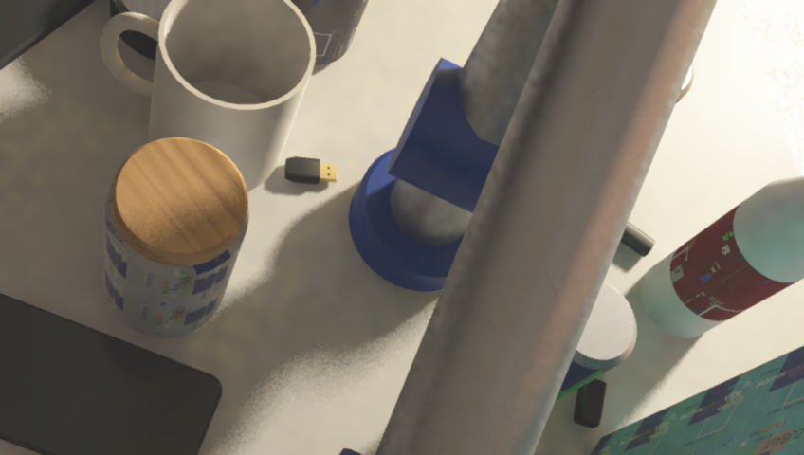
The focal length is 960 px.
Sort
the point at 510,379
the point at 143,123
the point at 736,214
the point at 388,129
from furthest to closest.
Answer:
the point at 388,129 > the point at 143,123 > the point at 736,214 > the point at 510,379

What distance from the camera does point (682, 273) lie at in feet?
2.129

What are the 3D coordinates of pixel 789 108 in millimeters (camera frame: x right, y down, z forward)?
(692, -213, 1724)

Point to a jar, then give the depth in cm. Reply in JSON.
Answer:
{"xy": [173, 235], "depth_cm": 47.7}

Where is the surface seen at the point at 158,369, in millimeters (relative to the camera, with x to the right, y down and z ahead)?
(-144, 84, 570)

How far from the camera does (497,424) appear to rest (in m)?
0.350

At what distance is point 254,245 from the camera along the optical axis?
62.8cm

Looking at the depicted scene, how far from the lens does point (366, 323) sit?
62.8cm

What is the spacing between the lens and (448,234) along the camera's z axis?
61.1 centimetres

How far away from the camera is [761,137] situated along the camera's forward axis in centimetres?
79.3

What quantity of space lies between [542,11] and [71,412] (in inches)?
13.39

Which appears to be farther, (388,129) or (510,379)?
(388,129)

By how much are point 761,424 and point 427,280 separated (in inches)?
9.70

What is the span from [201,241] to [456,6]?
14.20 inches

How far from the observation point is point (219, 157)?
502 millimetres

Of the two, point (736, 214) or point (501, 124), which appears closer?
point (501, 124)

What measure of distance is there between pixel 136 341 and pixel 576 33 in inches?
13.70

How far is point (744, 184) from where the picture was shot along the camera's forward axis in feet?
2.519

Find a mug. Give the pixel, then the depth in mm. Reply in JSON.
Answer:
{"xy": [225, 69], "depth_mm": 653}
